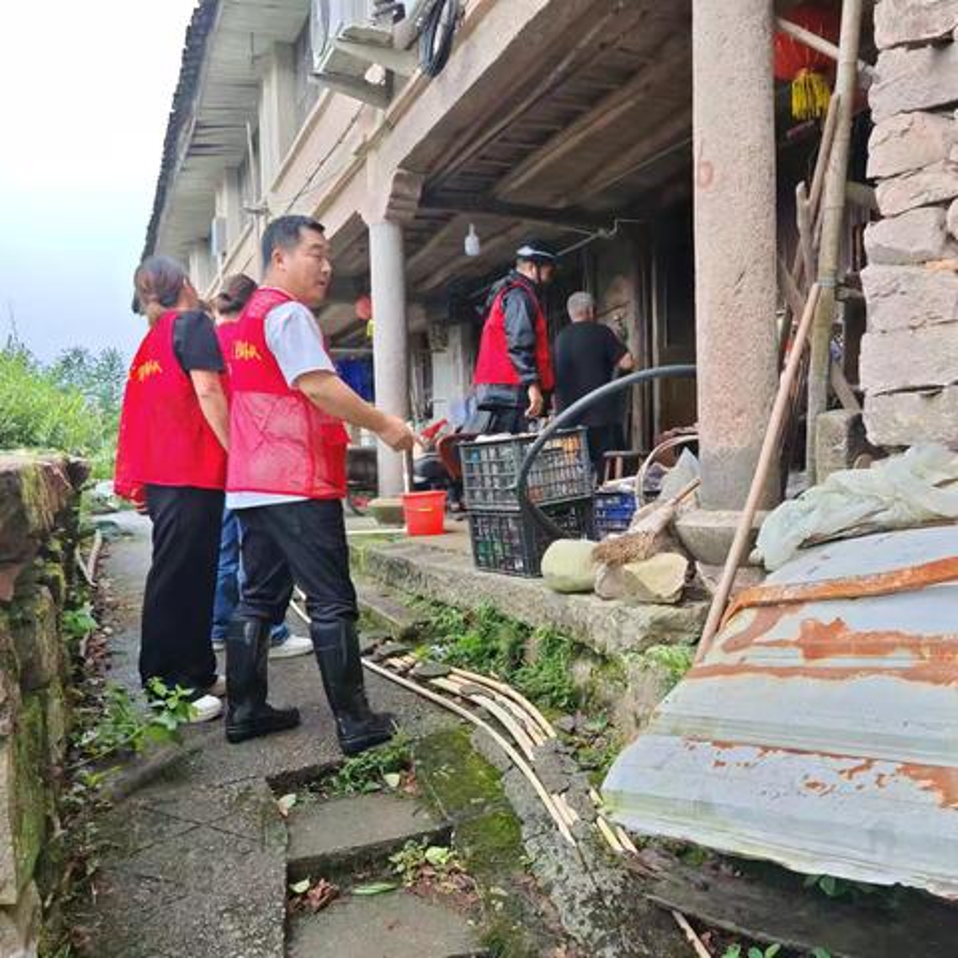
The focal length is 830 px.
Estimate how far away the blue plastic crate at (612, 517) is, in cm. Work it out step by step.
Edges: (601, 491), (601, 538)
Real size ≈ 23.7 cm
Size in the image = 538 - 491 = 47 px
Depth = focal length × real size / size in the image = 830 × 23.7 / 47 = 418.5 cm
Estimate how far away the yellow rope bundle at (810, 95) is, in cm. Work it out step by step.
Edges: (807, 68), (807, 121)
Real size ≈ 25.0 cm
Size in the image = 121 - 68 = 53 px
Depth = focal length × real size / size in the image = 830 × 25.0 / 53 = 391.5 cm
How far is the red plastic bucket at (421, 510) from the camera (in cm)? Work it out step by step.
Edges: (424, 490), (424, 536)
Real size ≈ 32.4 cm
Size in the image = 536 - 490 = 46 px
Depth = focal length × real size / size in the image = 830 × 32.4 / 46 = 584.6 cm
